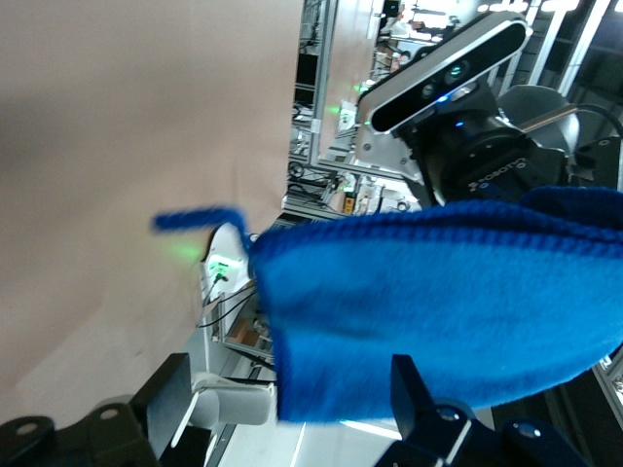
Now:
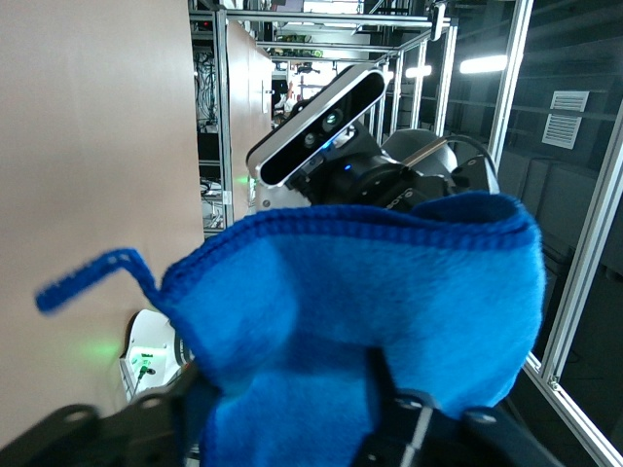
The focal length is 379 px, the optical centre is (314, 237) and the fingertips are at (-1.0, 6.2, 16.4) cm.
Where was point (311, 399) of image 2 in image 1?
[381, 357]
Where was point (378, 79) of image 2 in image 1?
[519, 31]
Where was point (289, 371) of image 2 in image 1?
[362, 337]
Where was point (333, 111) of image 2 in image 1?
[460, 63]
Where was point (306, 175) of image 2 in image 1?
[413, 125]
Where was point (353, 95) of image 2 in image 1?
[486, 48]
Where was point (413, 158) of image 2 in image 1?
[533, 123]
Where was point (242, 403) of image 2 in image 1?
[317, 352]
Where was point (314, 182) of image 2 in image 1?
[421, 134]
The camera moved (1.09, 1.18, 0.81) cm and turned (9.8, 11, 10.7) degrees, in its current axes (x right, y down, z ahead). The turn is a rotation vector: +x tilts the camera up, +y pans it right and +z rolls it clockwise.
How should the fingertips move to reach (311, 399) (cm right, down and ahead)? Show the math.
In image 1: (381, 357)
Lens distortion: small
Corrected for the turn = (381, 357) rotated by (-9.8, -11, -10.7) degrees = (338, 421)
Shift in x = 338 - 311 = 27 px
Pixels from centre = 338 - 314 = 24 px
Depth = (focal length * move right - pixels from centre * move ahead) / shift = (379 * 1.09 - 24 * 0.81) / 27 = (413.11 - 19.44) / 27 = 393.67 / 27 = 14.6 cm
Right of the camera = (x - centre x) * depth / focal length = (311 - 314) * 14.6 / 379 = -0.1 cm
Down from the camera = (y - centre y) * depth / focal length = (399 - 237) * 14.6 / 379 = 6.2 cm
From the fingertips = (right, down, depth) - fingertips = (-0.1, 6.2, 14.6) - (-1.0, 6.2, 16.4) = (0.9, 0.0, -1.8) cm
Would the fingertips close on that exact spot? yes
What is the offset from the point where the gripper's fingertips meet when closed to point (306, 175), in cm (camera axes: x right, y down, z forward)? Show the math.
In image 1: (413, 125)
Lens distortion: small
Corrected for the turn = (413, 125) rotated by (-9.8, -11, -10.7) degrees = (321, 186)
Shift in x = 321 - 306 = 15 px
Pixels from centre = 321 - 314 = 7 px
Depth = (focal length * move right - pixels from centre * move ahead) / shift = (379 * 1.09 - 7 * 0.81) / 15 = (413.11 - 5.67) / 15 = 407.44 / 15 = 27.2 cm
Right of the camera = (x - centre x) * depth / focal length = (306 - 314) * 27.2 / 379 = -0.6 cm
Down from the camera = (y - centre y) * depth / focal length = (175 - 237) * 27.2 / 379 = -4.4 cm
From the fingertips = (right, down, depth) - fingertips = (-0.6, -4.4, 27.2) - (-1.0, 6.2, 16.4) = (0.4, -10.6, 10.8) cm
Would the fingertips close on that exact spot? no
